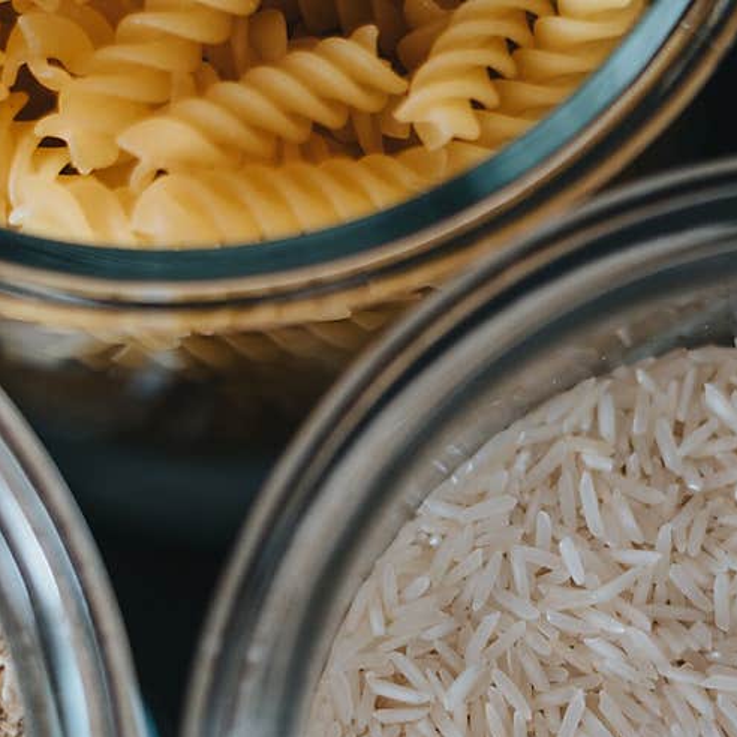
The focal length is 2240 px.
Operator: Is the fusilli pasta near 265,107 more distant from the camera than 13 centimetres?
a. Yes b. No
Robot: a
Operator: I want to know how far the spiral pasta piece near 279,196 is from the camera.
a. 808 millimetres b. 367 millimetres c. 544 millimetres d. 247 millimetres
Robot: d
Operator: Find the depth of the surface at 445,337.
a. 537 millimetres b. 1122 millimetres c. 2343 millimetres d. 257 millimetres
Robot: d
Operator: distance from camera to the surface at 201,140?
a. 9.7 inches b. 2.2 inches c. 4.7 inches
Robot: a
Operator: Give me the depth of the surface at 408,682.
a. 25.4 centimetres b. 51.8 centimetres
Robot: a
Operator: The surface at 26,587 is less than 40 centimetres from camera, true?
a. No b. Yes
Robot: b
